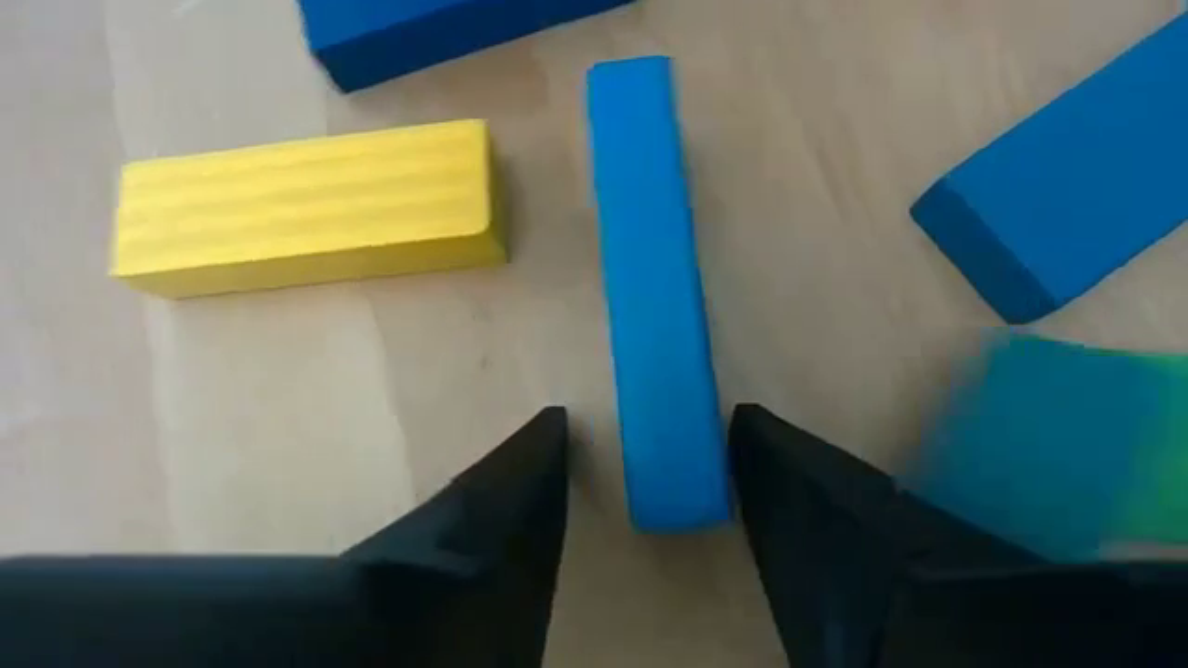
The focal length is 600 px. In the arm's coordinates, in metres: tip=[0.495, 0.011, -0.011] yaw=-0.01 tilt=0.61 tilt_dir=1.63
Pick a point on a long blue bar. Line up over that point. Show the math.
Long blue bar: pixel (654, 297)
Where the gripper would land: (654, 444)
Offset right in the image ≈ 0.000 m
Offset up in the image ≈ 0.019 m
Image right, in the arm's axes = (cos(yaw), sin(yaw)) = (cos(-0.01), sin(-0.01)) = (1.000, -0.010)
Image up, in the arm's axes = (-sin(yaw), cos(yaw)) = (0.010, 1.000)
Move = offset right * image right + offset up * image up = 0.000 * (1.000, -0.010) + 0.019 * (0.010, 1.000) = (0.000, 0.019) m
Target = tip + move = (0.495, 0.011) + (0.000, 0.019) = (0.495, 0.030) m
Length of the move = sqrt(0.000^2 + 0.019^2) = 0.019 m
Lined up before moving (within 0.02 m)? 0.019 < 0.02, so yes
